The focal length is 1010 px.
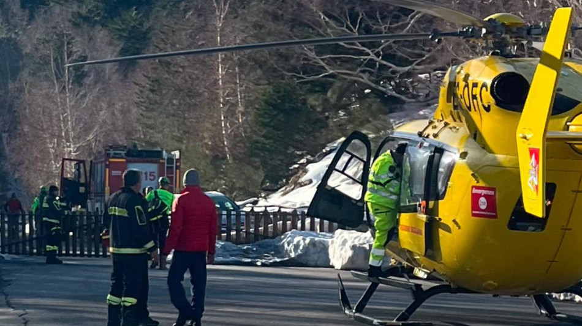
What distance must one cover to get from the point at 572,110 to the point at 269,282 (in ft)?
26.9

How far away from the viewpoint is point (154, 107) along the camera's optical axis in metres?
46.4

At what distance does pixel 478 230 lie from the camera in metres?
9.82

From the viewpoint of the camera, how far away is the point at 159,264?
16016 mm

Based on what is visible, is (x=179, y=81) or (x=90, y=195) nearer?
(x=90, y=195)

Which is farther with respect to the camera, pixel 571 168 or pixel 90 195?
pixel 90 195

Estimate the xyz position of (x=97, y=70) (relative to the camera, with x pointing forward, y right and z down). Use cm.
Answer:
(6309, -1207, -578)

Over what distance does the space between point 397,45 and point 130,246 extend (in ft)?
81.1

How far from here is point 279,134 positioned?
124 ft

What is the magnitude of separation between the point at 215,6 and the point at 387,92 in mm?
9332

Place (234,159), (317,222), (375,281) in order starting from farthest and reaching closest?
(234,159)
(317,222)
(375,281)

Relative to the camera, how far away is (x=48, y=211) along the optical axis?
68.9 feet

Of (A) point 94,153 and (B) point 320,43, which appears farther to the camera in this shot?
(A) point 94,153

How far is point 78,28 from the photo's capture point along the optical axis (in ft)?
202

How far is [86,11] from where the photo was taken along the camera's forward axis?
62219 millimetres

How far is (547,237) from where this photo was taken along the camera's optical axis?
31.9 feet

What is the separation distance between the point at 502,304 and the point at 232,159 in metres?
27.8

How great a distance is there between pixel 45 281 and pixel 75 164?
21.6 meters

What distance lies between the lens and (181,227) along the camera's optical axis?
36.0ft

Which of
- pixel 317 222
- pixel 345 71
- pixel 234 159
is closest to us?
pixel 317 222

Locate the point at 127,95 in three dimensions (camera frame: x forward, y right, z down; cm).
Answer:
(6266, -1012, -418)

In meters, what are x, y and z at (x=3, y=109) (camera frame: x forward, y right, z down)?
(67.56, -19.23, -3.56)

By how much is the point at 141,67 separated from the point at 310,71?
21.8m
